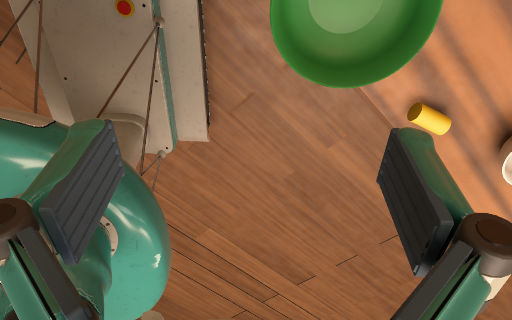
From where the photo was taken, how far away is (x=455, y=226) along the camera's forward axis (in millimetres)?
100

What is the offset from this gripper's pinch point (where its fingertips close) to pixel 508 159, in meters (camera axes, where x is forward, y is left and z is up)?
(0.342, -0.328, -0.003)

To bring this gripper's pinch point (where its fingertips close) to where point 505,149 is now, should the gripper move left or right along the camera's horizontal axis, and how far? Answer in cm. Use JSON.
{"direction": "right", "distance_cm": 30.5}

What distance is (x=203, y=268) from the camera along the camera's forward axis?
1946 millimetres

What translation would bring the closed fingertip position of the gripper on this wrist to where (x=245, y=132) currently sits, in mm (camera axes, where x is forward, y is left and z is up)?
(1267, 38, 101)

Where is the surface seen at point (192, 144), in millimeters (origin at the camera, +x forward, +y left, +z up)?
(1446, 248, 61)

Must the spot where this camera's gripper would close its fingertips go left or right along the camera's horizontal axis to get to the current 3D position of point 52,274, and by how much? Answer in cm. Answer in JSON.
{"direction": "left", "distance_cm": 4.2}

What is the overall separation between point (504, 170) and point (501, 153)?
0.070 feet

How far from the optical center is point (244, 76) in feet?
4.138

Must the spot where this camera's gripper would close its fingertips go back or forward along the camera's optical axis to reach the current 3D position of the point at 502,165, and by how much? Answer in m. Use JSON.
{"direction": "forward", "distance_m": 0.315}

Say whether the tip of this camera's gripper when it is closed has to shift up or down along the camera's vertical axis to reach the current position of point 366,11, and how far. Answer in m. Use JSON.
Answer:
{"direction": "up", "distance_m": 0.146}

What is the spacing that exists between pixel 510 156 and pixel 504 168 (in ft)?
0.131

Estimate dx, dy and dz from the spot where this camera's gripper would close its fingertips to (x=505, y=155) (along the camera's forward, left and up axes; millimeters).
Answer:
(310, -303, 2)

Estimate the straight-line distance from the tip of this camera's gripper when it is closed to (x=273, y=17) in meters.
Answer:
0.233

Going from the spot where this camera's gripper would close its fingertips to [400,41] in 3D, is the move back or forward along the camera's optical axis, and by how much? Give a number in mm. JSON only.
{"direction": "forward", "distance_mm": 228}

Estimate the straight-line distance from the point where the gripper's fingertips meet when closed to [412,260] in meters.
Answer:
0.065

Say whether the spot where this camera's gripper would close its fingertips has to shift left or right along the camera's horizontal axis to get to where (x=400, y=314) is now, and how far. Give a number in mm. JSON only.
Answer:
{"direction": "right", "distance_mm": 31}

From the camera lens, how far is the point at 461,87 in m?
0.428

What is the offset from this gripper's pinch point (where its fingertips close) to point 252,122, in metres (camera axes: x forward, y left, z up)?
(1.239, 0.011, 0.136)

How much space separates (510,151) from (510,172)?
0.178 feet
